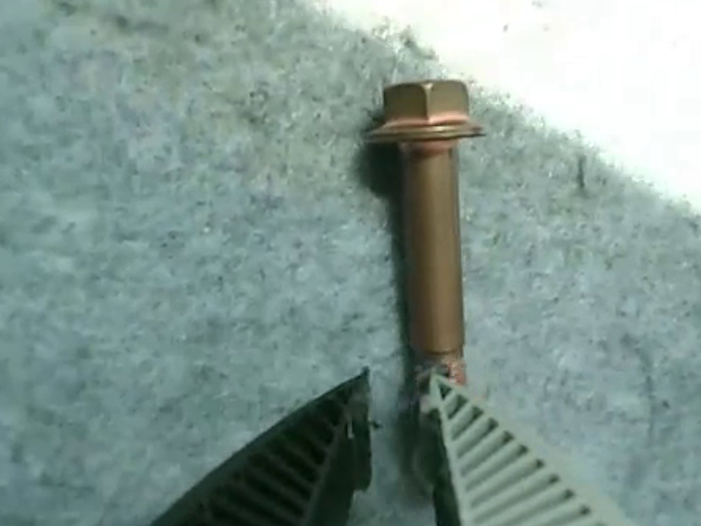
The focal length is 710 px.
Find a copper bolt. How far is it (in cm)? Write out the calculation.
Location: (427, 120)
Endpoints: (410, 335), (428, 81)
Span in pixels = √((428 − 410)² + (335 − 81)²) = 255 px
Physical span ≈ 4.4 cm
Distance = focal length × physical span / span in pixels = 710 × 4.4 / 255 = 12.3 cm
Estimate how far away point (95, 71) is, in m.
0.110
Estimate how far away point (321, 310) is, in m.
0.125
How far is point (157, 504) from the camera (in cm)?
11.7
